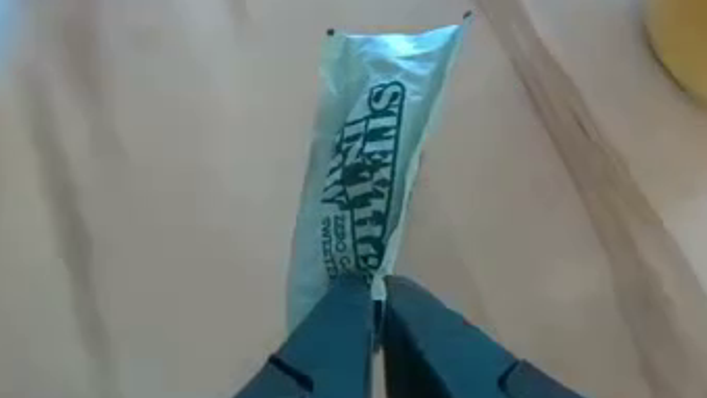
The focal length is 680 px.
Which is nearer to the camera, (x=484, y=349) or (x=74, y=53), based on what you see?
(x=484, y=349)

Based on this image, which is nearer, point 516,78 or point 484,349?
point 484,349

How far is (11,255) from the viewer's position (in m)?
0.149

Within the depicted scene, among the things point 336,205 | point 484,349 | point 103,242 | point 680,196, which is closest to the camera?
point 484,349

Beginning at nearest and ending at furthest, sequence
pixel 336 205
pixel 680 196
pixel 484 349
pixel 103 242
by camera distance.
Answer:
pixel 484 349 < pixel 336 205 < pixel 103 242 < pixel 680 196

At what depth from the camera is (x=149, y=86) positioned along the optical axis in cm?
16.7

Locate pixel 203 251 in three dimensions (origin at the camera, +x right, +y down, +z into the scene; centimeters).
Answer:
(-3.5, 1.2, 15.6)

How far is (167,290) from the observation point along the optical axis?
0.498 feet

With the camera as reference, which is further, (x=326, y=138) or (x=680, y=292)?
(x=680, y=292)

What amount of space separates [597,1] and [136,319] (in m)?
0.150

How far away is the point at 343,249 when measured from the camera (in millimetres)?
107

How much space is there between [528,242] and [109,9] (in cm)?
12.1

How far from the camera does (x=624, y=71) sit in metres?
0.188

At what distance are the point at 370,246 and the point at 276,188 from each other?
0.202ft

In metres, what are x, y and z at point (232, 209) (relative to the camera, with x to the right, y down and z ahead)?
(-0.029, 0.002, 0.160)

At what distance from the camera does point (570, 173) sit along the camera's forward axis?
17.6cm

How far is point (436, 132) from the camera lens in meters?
0.174

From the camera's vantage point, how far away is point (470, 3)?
0.189 meters

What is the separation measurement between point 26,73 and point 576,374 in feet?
0.492

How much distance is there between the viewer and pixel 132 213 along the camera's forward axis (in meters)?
0.156

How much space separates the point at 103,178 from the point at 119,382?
4.7cm

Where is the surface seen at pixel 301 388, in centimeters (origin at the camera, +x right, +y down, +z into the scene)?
(-0.5, 1.9, 6.9)

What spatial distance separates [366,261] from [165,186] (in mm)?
72
